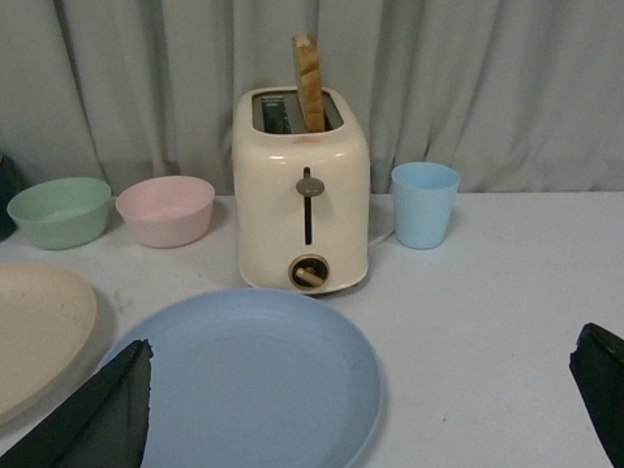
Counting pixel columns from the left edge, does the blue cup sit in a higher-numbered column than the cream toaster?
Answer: Yes
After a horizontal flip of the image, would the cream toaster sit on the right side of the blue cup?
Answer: Yes
